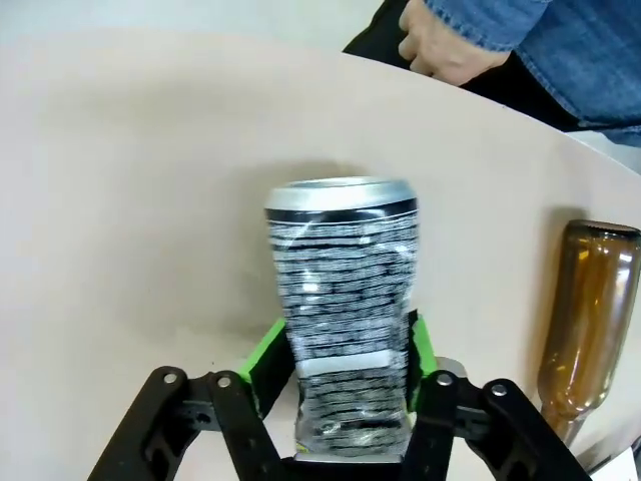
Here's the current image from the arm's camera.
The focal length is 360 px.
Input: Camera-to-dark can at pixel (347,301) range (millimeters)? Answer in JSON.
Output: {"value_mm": 120}
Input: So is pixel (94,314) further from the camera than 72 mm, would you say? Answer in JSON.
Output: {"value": true}
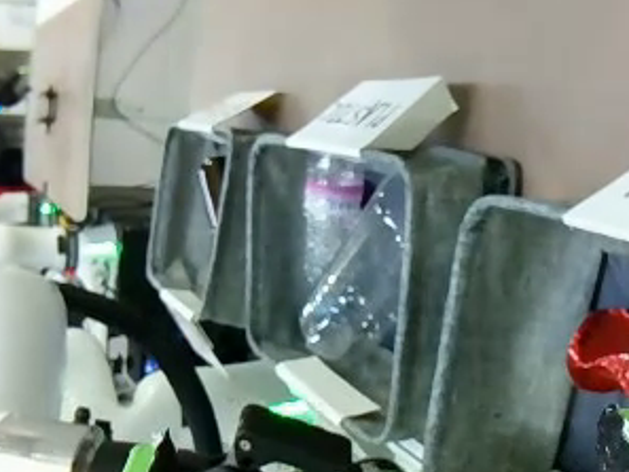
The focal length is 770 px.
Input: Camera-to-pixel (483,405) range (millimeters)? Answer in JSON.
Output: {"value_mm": 473}
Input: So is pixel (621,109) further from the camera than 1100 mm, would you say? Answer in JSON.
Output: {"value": false}
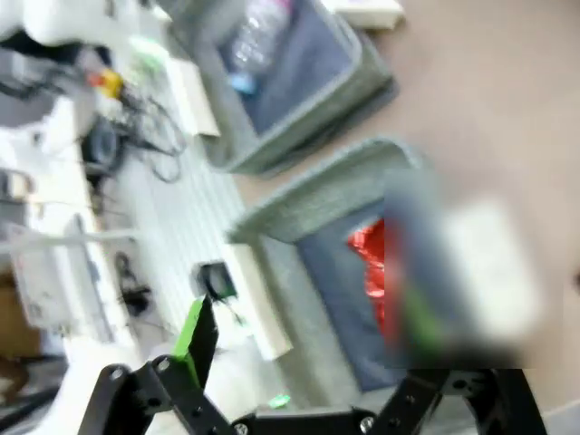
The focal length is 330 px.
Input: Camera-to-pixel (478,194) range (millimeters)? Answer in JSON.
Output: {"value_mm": 306}
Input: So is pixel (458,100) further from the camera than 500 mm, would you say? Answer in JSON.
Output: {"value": false}
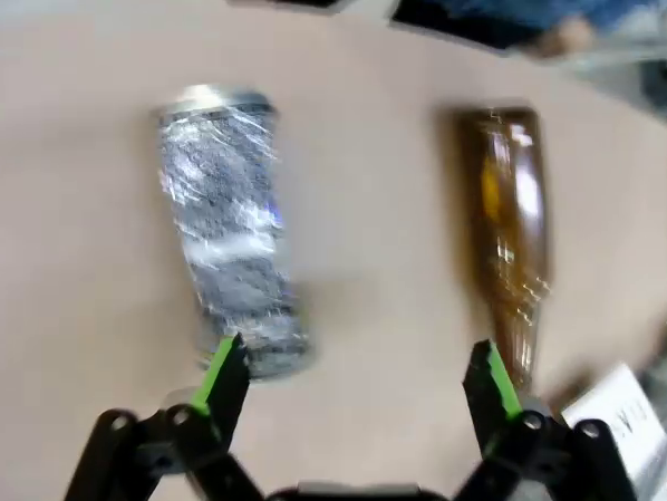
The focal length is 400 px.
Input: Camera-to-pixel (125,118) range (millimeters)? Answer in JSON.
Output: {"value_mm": 165}
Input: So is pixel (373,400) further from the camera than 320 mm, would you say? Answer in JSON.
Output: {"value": false}
